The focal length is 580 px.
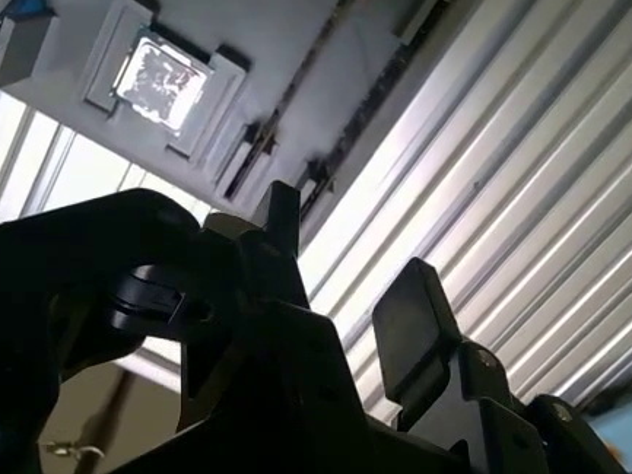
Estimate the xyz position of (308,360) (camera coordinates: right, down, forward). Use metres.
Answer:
(-0.001, 0.018, 0.084)

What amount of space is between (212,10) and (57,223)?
7.97 inches

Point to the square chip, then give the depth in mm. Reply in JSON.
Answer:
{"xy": [164, 78], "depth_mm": 270}

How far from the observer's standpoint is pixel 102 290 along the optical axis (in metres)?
0.090

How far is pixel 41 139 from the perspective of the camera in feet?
0.995

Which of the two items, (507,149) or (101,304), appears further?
(507,149)

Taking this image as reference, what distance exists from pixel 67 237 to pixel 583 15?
27.0cm

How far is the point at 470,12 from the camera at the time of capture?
276 millimetres

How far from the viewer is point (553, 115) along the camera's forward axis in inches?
11.66

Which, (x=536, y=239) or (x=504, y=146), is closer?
(x=504, y=146)

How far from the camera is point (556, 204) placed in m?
0.317

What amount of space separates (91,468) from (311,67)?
1.330ft

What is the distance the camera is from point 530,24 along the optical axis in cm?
27.8

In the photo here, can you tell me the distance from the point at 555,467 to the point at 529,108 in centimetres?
23.3

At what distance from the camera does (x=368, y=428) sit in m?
0.076

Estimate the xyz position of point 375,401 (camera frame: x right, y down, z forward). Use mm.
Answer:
(40, 110, 378)

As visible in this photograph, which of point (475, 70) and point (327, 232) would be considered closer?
point (475, 70)

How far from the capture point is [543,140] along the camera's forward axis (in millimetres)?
302
